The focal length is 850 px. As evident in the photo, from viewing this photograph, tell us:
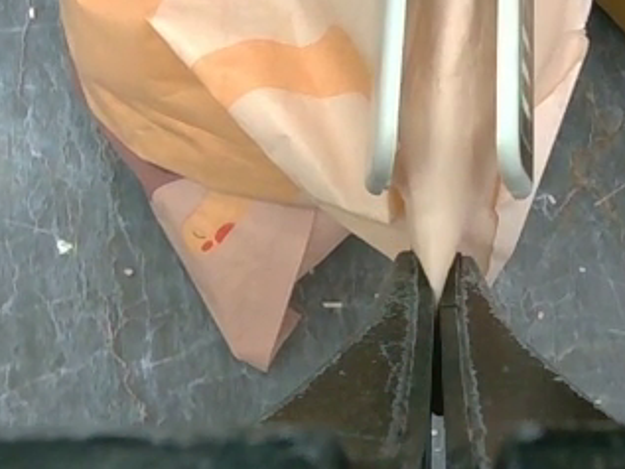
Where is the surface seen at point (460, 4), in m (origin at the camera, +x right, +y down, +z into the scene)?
(0.022, -0.034, 0.123)

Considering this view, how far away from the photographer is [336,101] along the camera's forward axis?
155 mm

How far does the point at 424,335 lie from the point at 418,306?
1.0 centimetres

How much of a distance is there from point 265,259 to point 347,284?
0.063 metres

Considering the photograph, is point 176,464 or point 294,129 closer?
point 176,464

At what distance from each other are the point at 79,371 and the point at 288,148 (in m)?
0.125

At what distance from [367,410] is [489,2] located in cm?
6.9

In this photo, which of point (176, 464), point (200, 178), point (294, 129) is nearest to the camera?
point (176, 464)

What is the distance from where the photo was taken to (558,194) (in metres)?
0.313

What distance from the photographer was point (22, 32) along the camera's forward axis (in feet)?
0.878

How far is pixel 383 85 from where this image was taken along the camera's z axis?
12.2cm

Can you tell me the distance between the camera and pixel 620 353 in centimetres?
30.6

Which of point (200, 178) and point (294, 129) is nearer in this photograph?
point (294, 129)

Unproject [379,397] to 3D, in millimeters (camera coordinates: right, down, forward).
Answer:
(7, 16, 88)

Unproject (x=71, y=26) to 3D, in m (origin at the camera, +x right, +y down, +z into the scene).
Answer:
(-0.054, -0.048, 0.204)

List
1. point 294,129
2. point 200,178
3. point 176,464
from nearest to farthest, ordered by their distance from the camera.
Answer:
point 176,464 < point 294,129 < point 200,178

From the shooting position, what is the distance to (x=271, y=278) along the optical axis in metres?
0.228

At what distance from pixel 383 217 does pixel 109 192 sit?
14.8 cm

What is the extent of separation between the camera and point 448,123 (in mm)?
124

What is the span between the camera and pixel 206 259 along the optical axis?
0.234 meters

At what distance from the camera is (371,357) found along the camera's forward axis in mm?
99
